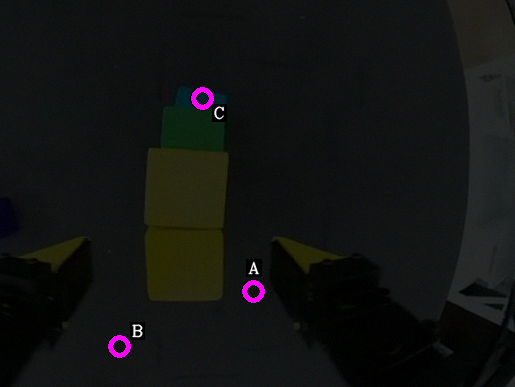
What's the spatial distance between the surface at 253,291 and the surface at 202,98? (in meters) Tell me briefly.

Around 0.147 m.

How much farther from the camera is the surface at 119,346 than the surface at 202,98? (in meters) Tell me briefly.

About 0.038 m further away.

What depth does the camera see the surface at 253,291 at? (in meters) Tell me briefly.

Looks like 0.211 m.

